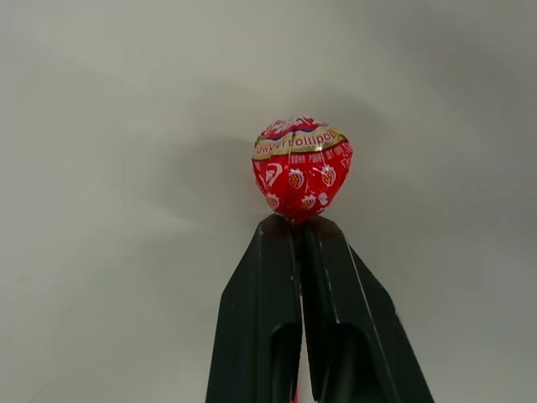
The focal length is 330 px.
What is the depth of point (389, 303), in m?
0.065
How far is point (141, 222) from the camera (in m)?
0.107
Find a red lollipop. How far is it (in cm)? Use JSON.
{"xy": [299, 168], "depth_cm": 8.2}
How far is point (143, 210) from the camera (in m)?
0.108
